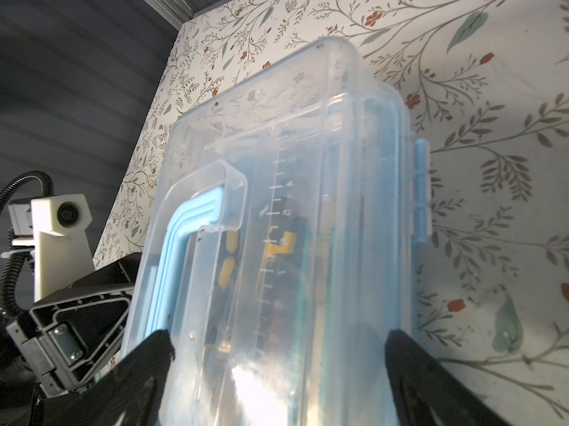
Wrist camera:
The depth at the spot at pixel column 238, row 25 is 15.9 inches.
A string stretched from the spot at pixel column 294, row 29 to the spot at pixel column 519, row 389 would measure 14.9 inches.
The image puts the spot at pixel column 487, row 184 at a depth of 6.2 inches.
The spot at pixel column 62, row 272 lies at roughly 8.0 inches from the camera.
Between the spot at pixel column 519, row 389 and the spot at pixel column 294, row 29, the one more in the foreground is the spot at pixel column 519, row 389.
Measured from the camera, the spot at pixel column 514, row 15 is 6.7 inches away.
